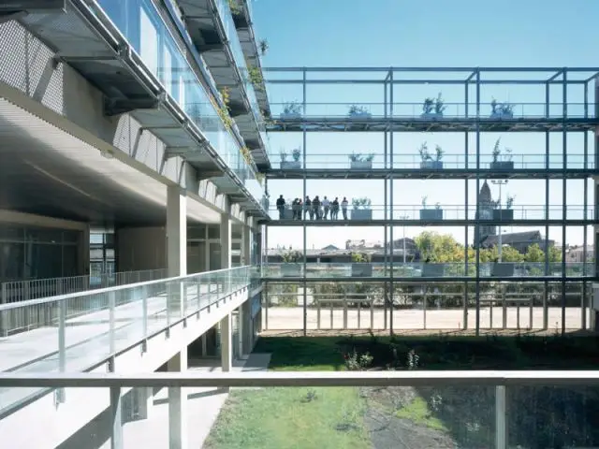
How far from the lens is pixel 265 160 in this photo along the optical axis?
27078 mm

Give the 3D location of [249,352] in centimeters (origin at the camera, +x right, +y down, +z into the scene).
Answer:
(-209, 534, 2333)

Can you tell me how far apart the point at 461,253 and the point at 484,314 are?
15.9 m

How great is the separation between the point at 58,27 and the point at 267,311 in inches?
958

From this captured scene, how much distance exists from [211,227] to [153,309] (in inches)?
670

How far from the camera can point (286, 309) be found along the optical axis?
28.2m

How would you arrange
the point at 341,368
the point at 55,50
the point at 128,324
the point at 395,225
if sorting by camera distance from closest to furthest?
the point at 55,50
the point at 128,324
the point at 341,368
the point at 395,225

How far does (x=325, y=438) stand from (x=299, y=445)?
0.49 feet

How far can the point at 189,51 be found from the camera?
15.2 metres

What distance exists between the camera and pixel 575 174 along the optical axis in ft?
90.8

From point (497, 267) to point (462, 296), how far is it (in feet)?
7.35

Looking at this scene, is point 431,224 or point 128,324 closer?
point 128,324

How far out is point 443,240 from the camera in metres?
49.8

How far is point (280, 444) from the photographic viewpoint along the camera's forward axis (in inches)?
90.7

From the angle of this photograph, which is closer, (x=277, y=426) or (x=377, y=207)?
(x=277, y=426)

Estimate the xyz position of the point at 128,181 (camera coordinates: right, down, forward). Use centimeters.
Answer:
(-361, -90, 1180)

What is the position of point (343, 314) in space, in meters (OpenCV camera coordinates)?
(2.22, 4.60, 28.42)

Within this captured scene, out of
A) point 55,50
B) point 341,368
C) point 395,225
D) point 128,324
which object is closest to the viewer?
point 55,50

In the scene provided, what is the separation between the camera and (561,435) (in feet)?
7.26

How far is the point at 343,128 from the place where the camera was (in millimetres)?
28422

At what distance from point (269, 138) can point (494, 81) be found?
37.7ft

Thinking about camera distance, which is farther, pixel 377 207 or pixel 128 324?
pixel 377 207

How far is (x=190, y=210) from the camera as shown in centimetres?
1850
